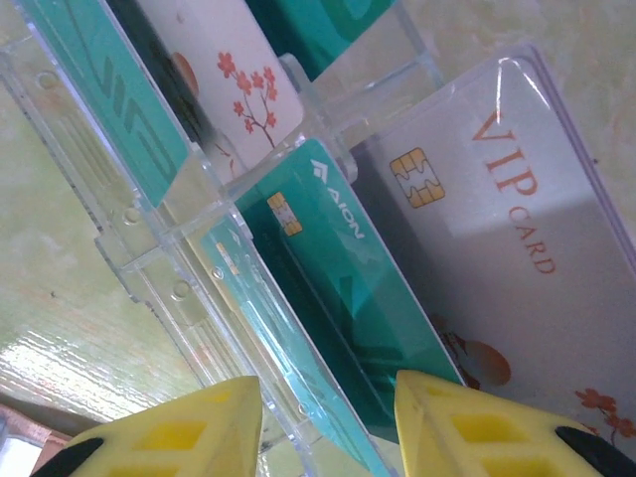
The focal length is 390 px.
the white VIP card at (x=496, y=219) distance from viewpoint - 0.07 m
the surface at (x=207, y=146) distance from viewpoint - 0.11 m
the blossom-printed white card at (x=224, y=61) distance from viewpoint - 0.08 m
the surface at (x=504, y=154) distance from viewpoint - 0.06 m
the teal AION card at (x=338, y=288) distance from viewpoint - 0.09 m
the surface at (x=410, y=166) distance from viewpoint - 0.08 m
